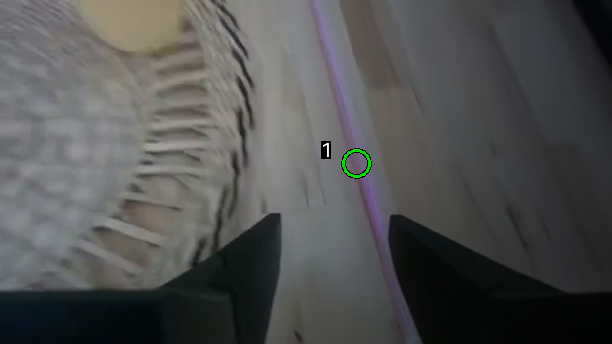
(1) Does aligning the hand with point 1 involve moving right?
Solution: yes
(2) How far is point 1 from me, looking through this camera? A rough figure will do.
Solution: 0.20 metres
